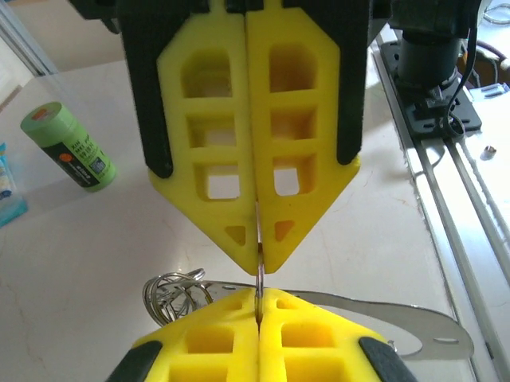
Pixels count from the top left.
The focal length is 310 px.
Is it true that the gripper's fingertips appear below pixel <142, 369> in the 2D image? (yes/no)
No
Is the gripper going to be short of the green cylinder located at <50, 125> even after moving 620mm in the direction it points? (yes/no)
No
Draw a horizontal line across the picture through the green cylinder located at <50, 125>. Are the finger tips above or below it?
Below
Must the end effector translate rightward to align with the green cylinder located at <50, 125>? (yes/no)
No
